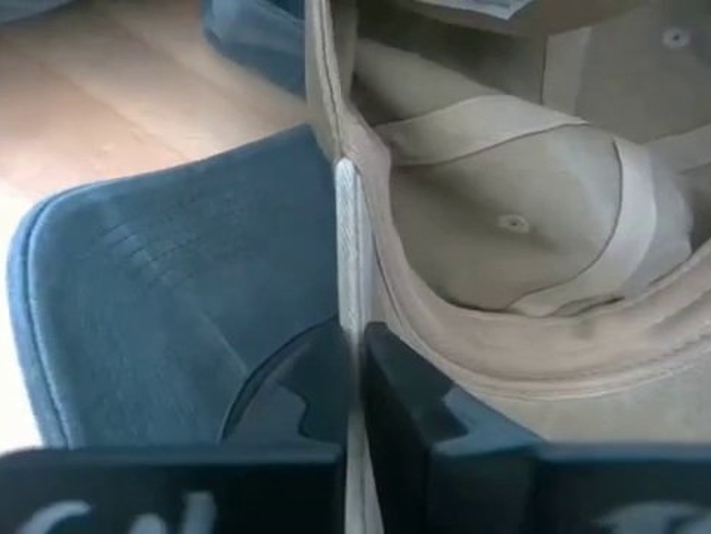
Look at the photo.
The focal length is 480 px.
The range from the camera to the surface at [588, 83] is 21.4 cm.
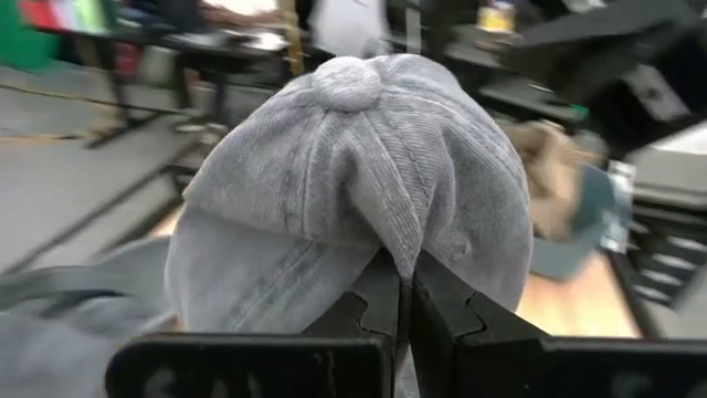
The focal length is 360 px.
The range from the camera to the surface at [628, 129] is 19.2 cm.
